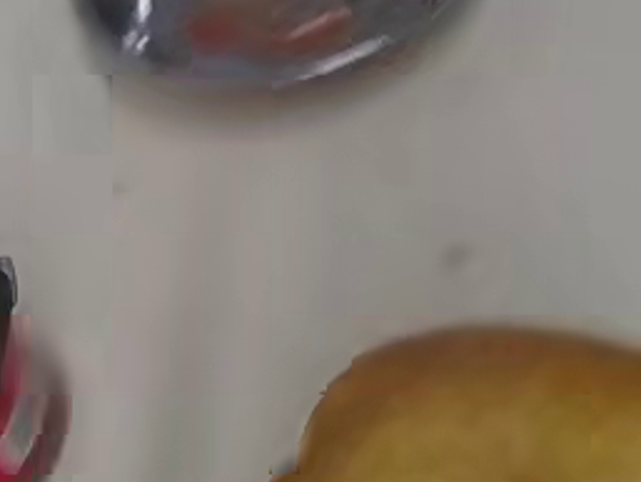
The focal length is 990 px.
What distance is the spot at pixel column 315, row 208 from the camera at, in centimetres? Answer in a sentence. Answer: The distance between the lens and the spot at pixel column 315, row 208 is 26.5 centimetres.
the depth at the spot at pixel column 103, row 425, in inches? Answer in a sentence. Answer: Measured from the camera, the spot at pixel column 103, row 425 is 9.5 inches away.
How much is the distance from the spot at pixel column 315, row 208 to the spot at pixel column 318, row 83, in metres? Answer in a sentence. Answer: Taking depth into account, the spot at pixel column 315, row 208 and the spot at pixel column 318, row 83 are 0.046 metres apart.
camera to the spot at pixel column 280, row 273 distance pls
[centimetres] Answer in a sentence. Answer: From the lens, the spot at pixel column 280, row 273 is about 25.5 centimetres away.
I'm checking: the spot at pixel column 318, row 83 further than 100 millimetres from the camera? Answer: Yes
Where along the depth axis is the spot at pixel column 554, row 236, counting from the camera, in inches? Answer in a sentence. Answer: Seen from the camera, the spot at pixel column 554, row 236 lies at a depth of 9.6 inches.
